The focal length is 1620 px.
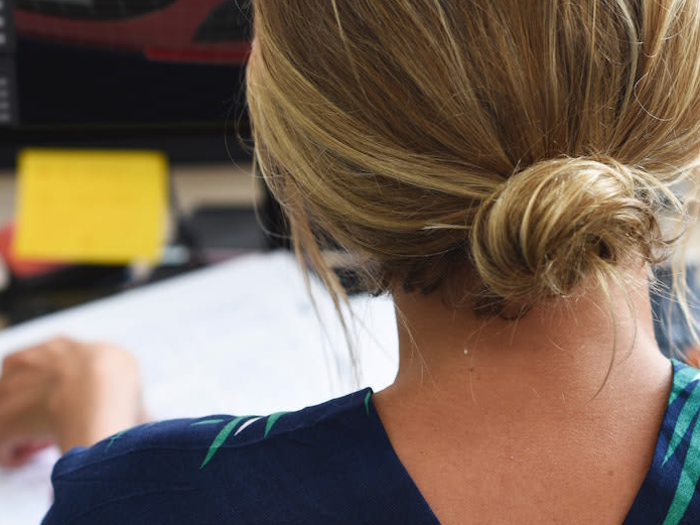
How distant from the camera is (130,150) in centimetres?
140

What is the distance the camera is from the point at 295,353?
1229 mm

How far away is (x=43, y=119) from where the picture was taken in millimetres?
1395

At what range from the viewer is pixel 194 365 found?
4.01 feet

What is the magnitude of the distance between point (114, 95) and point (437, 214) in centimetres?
72

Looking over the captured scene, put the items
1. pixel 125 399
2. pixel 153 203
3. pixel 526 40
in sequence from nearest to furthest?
pixel 526 40
pixel 125 399
pixel 153 203

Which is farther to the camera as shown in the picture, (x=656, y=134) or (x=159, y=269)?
(x=159, y=269)

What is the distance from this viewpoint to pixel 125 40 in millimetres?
1363

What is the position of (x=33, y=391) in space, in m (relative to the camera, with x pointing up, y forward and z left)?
(-0.09, 1.13, 0.21)

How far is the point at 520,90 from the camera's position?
69 cm

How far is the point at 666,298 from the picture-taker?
2.86 ft

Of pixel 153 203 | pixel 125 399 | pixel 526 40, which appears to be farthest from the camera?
pixel 153 203

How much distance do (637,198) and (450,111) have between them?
0.31 feet

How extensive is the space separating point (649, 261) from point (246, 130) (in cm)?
68

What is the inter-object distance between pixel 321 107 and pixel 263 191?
2.42 feet

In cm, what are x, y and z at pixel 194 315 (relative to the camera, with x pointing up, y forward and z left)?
(-4, 130, 12)

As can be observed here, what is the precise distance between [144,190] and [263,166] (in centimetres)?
60

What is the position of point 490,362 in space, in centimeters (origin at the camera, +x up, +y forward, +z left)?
(-5, 74, -6)

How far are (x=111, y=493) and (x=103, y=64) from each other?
68 centimetres

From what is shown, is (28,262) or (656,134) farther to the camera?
(28,262)

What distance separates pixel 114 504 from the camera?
0.75 metres

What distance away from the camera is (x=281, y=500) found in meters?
0.72
